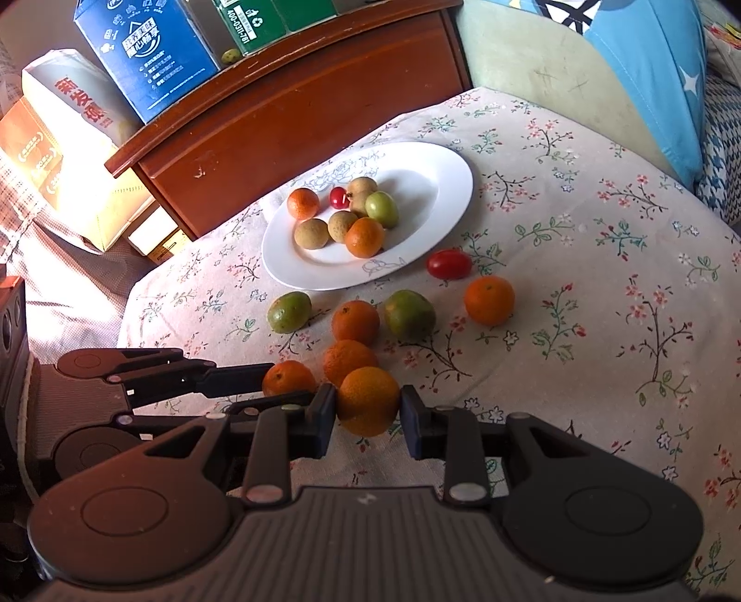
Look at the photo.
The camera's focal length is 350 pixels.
Which is the far one, the floral cloth at column 618, row 346 or the green-white box at column 260, row 28?
The green-white box

Teleop here, how wide is the green fruit at column 289, row 312 so I can set the jaws?
3.5 centimetres

i need the depth for the white plate
29.7 centimetres

